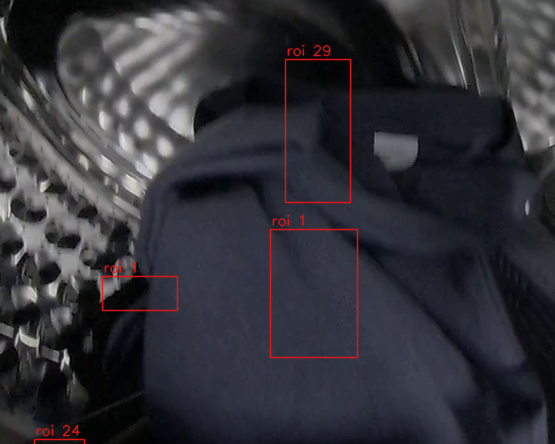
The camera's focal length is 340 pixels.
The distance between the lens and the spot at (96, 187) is 25.0 cm.
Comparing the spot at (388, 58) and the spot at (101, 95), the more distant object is the spot at (101, 95).
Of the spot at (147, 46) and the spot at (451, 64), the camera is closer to the spot at (451, 64).
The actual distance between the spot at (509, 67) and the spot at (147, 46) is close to 23.6 cm.
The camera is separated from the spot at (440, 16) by 15.7 cm.
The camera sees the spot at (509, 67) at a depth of 17.4 cm.
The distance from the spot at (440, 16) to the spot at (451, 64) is 3.1 cm.
